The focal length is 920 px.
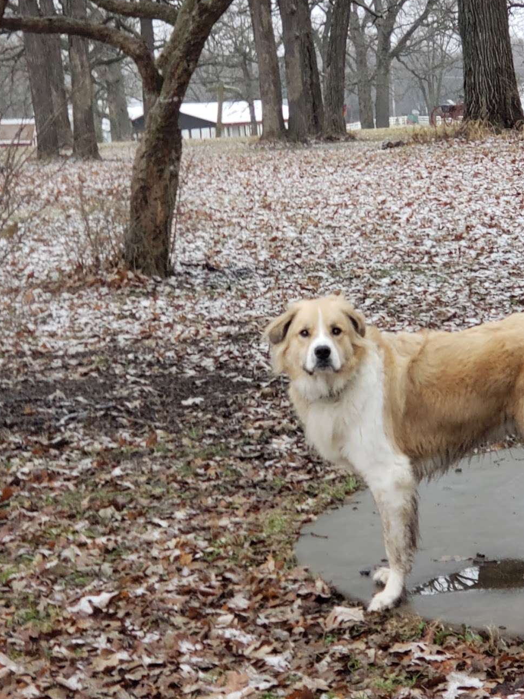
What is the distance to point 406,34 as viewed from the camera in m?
47.1

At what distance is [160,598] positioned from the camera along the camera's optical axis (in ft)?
17.5

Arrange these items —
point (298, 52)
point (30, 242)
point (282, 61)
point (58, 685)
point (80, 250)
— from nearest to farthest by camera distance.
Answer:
point (58, 685) → point (80, 250) → point (30, 242) → point (298, 52) → point (282, 61)

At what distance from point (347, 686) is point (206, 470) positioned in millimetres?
3205

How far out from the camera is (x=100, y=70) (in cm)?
4607

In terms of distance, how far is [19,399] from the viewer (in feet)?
29.1

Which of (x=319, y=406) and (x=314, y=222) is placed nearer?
(x=319, y=406)

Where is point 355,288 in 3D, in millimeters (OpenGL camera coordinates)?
(1229, 799, -12079)

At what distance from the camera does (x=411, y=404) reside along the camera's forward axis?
519cm

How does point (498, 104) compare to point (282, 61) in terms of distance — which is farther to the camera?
point (282, 61)

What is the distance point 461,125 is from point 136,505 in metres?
18.7

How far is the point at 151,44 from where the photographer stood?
119 feet

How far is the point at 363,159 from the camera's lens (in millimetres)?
22888

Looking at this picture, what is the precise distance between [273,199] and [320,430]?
1405cm

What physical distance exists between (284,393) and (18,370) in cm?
291

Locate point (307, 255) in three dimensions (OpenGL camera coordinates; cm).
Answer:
(70, 146, -1421)

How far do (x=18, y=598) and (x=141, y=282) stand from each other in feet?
24.3

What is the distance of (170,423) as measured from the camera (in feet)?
27.0

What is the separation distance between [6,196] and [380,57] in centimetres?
4423

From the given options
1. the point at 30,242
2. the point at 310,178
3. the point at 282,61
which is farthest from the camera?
the point at 282,61

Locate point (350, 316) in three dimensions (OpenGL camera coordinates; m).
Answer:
(0.50, 0.19, -5.17)

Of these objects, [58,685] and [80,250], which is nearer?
[58,685]

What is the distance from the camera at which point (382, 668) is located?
4.41 meters
